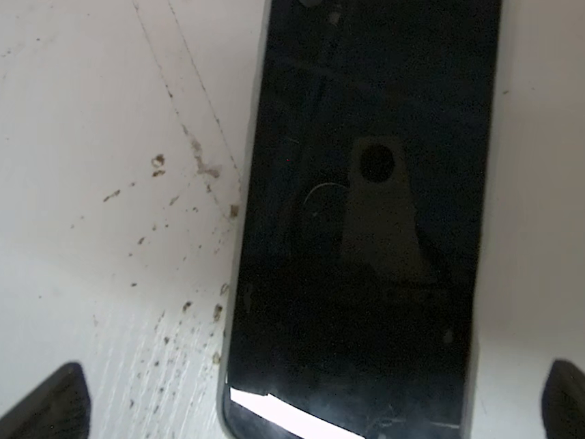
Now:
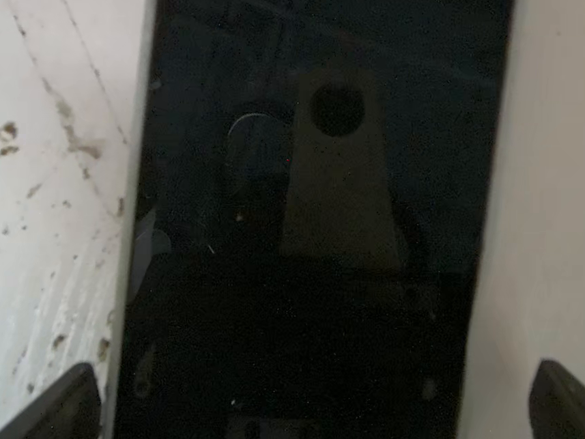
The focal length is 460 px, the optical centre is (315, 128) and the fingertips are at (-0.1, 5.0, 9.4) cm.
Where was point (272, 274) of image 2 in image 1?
[333, 278]
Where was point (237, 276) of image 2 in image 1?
[308, 278]
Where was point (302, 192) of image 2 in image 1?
[353, 223]
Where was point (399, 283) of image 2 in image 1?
[422, 289]
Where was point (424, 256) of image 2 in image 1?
[440, 268]
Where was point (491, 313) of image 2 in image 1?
[488, 287]
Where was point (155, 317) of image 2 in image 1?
[252, 300]
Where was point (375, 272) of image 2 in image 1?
[405, 280]
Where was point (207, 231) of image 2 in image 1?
[288, 240]
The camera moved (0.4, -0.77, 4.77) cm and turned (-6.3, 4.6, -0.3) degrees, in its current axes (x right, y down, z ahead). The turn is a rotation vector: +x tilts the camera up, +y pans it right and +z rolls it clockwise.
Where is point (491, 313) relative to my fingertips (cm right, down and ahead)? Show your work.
In image 1: (488, 287)
Lens distortion: small
Corrected for the turn = (488, 287) rotated by (6.3, -4.6, 0.3) degrees = (442, 230)
Parallax in y = 230 - 313 = -83 px
Pixels from centre = 230 - 128 = 102 px
Depth = (focal length * move down - pixels from centre * move ahead) / parallax = (460 * (-0.77) - 102 * 4.77) / (-83) = (-354.2 - 486.54) / (-83) = -840.74 / (-83) = 10.1 cm
Right of the camera ≈ 3.9 cm
Down from the camera ≈ 3.8 cm
From the fingertips = (right, down, depth) - fingertips = (3.9, 3.8, 10.1) - (-0.1, 5.0, 9.4) = (4.0, -1.2, 0.7) cm
Would the fingertips close on that exact spot? maybe
